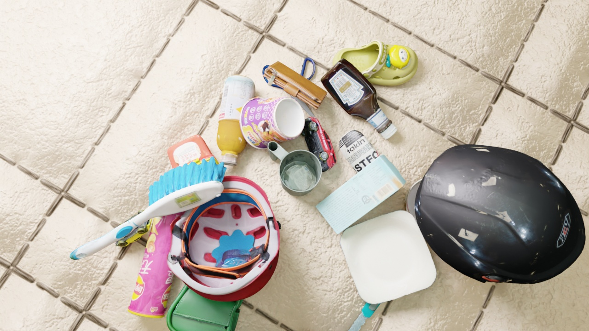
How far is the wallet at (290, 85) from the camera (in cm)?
88.2
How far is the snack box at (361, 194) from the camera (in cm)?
85.3
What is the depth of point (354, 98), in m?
0.891
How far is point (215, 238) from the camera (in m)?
0.744
